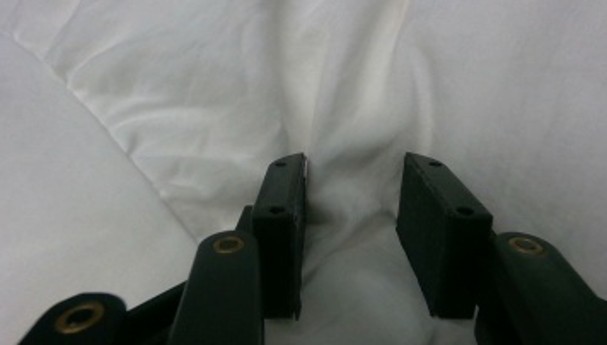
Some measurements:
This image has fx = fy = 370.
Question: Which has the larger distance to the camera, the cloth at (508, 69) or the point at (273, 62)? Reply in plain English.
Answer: It's the point at (273, 62).

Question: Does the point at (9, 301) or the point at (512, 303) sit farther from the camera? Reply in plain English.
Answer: The point at (9, 301), it's more distant.

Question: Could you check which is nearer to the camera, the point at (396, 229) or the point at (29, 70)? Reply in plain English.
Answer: The point at (396, 229) is nearer the lens.

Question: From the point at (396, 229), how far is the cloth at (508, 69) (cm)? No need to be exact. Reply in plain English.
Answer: Roughly 6 centimetres in a straight line.

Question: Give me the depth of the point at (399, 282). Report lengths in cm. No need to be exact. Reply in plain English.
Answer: 9 centimetres.

